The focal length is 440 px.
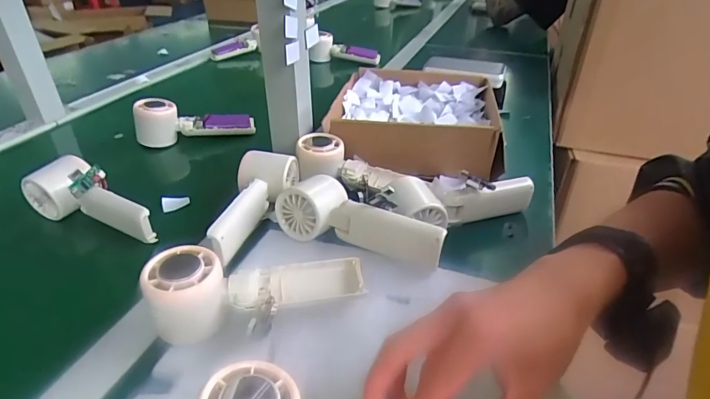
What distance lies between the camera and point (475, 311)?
0.809ft

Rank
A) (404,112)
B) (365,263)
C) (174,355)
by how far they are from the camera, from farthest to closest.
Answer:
(404,112) → (365,263) → (174,355)

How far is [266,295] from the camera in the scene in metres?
0.34

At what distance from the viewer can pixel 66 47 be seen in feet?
7.23

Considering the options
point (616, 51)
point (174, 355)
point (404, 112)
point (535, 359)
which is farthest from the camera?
point (616, 51)

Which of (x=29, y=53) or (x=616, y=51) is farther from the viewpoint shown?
(x=616, y=51)

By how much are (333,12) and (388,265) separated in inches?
52.78

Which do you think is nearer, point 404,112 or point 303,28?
point 303,28

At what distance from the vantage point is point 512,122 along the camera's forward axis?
2.328 ft

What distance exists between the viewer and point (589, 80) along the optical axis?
745mm

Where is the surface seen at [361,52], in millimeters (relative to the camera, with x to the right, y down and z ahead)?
(13, -315, 939)

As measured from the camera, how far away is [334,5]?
5.024 feet

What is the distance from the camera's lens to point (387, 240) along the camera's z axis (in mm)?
395

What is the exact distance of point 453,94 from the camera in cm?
65.8

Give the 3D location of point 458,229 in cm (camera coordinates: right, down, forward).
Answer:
(10.8, 3.1, 45.7)

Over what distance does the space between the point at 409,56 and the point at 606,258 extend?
0.88 m

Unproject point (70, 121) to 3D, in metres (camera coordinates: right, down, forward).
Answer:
(-0.452, -0.124, 0.698)

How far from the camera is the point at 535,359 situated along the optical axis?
0.795 ft

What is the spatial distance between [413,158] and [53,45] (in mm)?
2441

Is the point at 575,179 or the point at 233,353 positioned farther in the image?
the point at 575,179

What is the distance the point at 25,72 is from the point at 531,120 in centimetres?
78.0

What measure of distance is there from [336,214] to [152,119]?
1.123 ft

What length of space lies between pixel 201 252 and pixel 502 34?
4.233 feet
